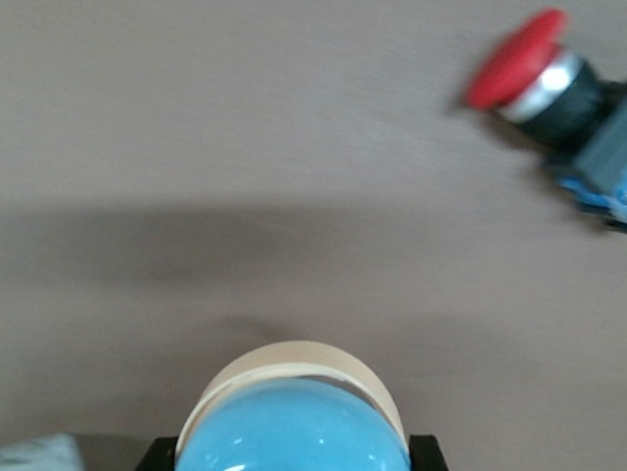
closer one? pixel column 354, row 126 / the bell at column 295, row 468 The bell at column 295, row 468
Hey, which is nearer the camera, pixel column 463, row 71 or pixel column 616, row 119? Pixel column 616, row 119
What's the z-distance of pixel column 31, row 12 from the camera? ~7.7 in
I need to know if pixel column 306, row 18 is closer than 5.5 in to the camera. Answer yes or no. No
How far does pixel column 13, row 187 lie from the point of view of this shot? ~8.0 in
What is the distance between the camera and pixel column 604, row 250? ~8.1 in
